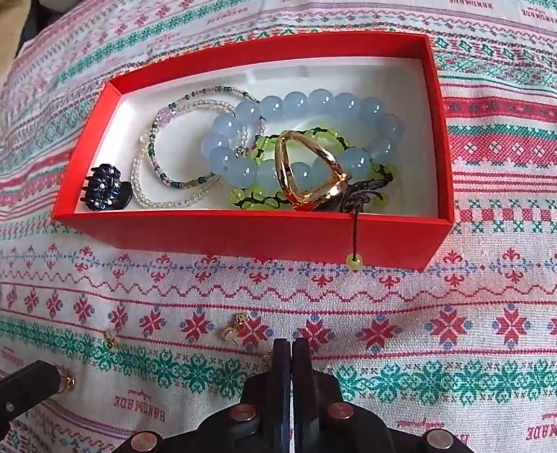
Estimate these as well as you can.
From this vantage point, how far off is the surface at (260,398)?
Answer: About 83 mm.
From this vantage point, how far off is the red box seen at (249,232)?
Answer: About 117 mm.
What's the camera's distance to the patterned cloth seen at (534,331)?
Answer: About 94 mm.
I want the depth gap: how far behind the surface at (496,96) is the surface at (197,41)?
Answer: About 80 mm.
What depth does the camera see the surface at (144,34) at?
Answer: About 278 mm.
